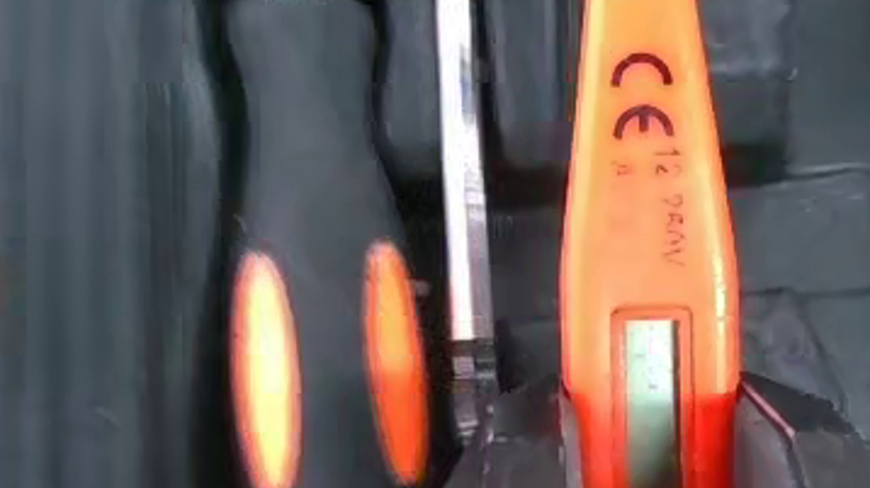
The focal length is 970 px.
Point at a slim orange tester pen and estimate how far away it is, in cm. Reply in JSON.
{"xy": [640, 234], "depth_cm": 9.0}
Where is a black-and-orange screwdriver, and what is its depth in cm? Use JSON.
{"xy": [317, 428], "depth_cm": 11.5}
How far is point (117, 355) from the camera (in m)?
0.116
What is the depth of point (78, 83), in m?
0.123
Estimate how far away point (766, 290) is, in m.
0.127
